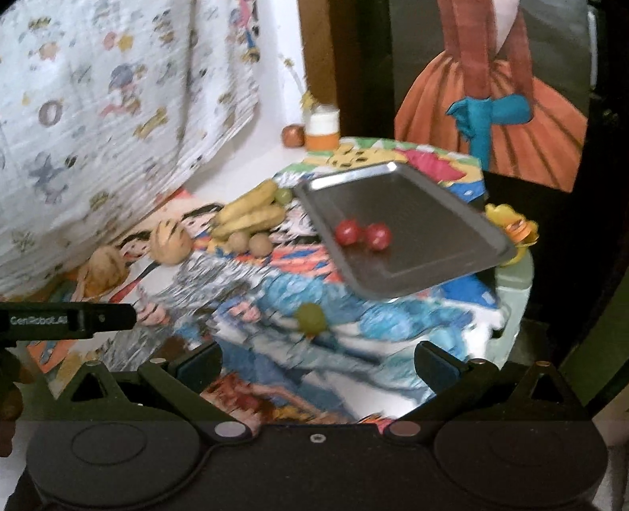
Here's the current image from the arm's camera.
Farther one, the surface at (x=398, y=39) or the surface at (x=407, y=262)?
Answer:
The surface at (x=398, y=39).
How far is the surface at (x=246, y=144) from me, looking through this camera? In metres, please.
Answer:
About 0.614 metres.
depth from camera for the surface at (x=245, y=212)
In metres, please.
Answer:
About 0.384 metres.
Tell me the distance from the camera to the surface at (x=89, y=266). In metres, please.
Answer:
About 0.284 metres.
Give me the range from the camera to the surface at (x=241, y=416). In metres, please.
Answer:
About 0.174 metres.
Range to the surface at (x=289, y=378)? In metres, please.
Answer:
About 0.200 metres.
